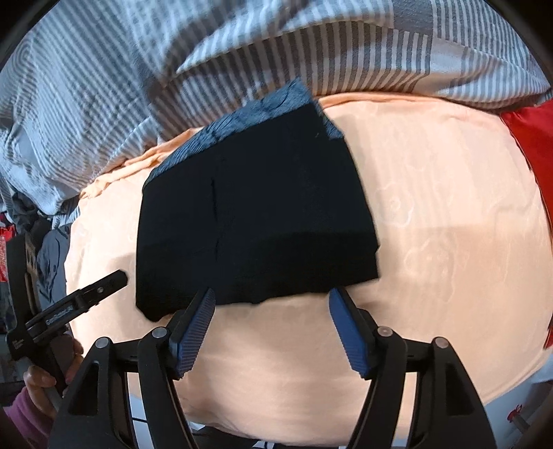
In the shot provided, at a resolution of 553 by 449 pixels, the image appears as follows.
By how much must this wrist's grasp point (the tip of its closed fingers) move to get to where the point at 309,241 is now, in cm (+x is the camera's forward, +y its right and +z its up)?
(3.4, 2.8, 3.1)

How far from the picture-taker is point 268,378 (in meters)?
0.198

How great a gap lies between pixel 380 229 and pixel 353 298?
2.91 inches

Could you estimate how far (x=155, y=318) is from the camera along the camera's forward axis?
23.8cm

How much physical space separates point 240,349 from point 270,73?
0.320 m

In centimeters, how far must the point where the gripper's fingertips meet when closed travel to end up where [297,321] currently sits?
9.4

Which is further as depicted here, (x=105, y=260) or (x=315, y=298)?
(x=105, y=260)

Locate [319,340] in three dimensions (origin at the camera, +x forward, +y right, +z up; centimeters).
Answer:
(19.2, 4.8, -10.6)

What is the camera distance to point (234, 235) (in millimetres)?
184

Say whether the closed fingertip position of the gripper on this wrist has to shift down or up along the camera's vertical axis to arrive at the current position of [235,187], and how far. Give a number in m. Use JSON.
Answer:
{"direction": "up", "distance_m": 0.080}

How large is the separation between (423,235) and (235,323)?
226mm

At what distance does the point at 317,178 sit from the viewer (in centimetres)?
16.9

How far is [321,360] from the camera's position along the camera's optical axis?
0.611 ft

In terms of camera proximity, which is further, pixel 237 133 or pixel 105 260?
pixel 105 260

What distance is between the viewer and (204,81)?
0.667ft

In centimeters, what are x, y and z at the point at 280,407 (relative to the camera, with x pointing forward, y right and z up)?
(18.5, 1.0, -19.7)

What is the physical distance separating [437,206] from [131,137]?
435 mm

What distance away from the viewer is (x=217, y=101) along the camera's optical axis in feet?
0.787

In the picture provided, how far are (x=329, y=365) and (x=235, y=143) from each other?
0.241 m

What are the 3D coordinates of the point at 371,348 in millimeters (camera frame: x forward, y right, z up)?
(66, 38, -43)

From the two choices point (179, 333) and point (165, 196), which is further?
point (165, 196)

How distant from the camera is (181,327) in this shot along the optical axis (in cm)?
7.7

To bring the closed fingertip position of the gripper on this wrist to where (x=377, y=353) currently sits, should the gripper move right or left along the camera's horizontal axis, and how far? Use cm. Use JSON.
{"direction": "right", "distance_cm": 3.9}

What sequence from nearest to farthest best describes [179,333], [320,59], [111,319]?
[179,333] < [320,59] < [111,319]

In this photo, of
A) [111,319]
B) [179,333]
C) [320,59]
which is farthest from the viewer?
[111,319]

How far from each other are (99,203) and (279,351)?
47.0 centimetres

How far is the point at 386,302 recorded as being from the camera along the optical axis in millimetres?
178
